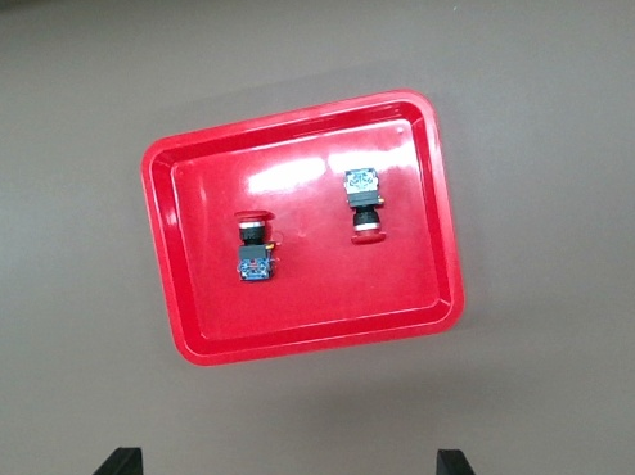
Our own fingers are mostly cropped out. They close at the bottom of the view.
### My hand camera: how far up or down to the red tray at <334, 293> from my aim?
0.2 cm up

### How far ahead, along the approach direction, is the red tray at <334, 293> from the gripper fingers?
41.6 cm

### how far sideways is the red tray at <334, 293> from the tool tip
2.3 cm to the right

